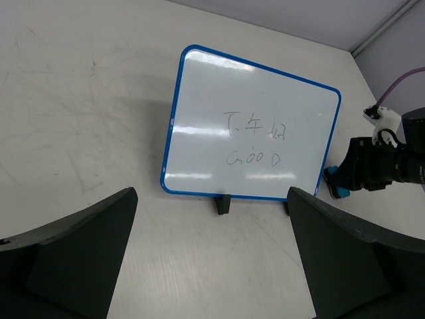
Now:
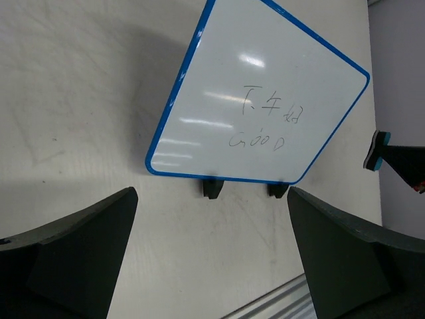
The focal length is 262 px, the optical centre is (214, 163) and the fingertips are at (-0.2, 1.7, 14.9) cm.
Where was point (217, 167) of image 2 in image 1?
[223, 185]
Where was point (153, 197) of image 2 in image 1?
[173, 216]
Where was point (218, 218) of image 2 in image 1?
[237, 236]
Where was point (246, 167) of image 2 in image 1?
[250, 184]
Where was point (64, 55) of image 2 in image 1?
[103, 123]
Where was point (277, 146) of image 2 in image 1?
[274, 162]
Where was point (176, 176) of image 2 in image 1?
[189, 195]
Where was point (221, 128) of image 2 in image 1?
[216, 149]
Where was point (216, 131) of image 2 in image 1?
[212, 151]
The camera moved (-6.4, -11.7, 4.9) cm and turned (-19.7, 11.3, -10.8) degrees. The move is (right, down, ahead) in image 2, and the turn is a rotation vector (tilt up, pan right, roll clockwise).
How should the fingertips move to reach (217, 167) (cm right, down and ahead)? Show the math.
In image 1: (223, 185)
Lens distortion: small
With the camera's turn undone = (223, 185) rotated by (19.7, -11.3, 10.8) degrees = (175, 89)
Disparity in y = 89 − 167 = -78 px
Pixels from centre = 89 − 163 = -74 px
Depth = (focal length × move down − pixels from centre × move ahead) / disparity = (262 × (-11.7) − (-74) × 4.9) / (-78) = (-3065.4 − (-362.6)) / (-78) = -2702.8 / (-78) = 34.7 cm
Right of the camera = (x − centre x) × depth / focal length = (217 − 214) × 34.7 / 262 = 0.4 cm
Down from the camera = (y − centre y) × depth / focal length = (167 − 163) × 34.7 / 262 = 0.5 cm
From the fingertips = (right, down, depth) − fingertips = (0.4, 0.5, 34.7) − (-0.2, 1.7, 14.9) = (0.6, -1.2, 19.8) cm
Is that point where the fingertips would close? no
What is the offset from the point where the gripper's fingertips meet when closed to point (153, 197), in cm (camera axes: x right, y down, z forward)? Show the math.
In image 1: (173, 216)
Lens distortion: small
With the camera's turn undone = (173, 216) rotated by (19.7, -11.3, 10.8) degrees = (117, 111)
Disparity in y = 111 − 197 = -86 px
Pixels from centre = 111 − 163 = -52 px
Depth = (focal length × move down − pixels from centre × move ahead) / disparity = (262 × (-11.7) − (-52) × 4.9) / (-86) = (-3065.4 − (-254.8)) / (-86) = -2810.6 / (-86) = 32.7 cm
Right of the camera = (x − centre x) × depth / focal length = (153 − 214) × 32.7 / 262 = -7.6 cm
Down from the camera = (y − centre y) × depth / focal length = (197 − 163) × 32.7 / 262 = 4.2 cm
From the fingertips = (right, down, depth) − fingertips = (-7.6, 4.2, 32.7) − (-0.2, 1.7, 14.9) = (-7.4, 2.5, 17.8) cm
Is that point where the fingertips would close? no
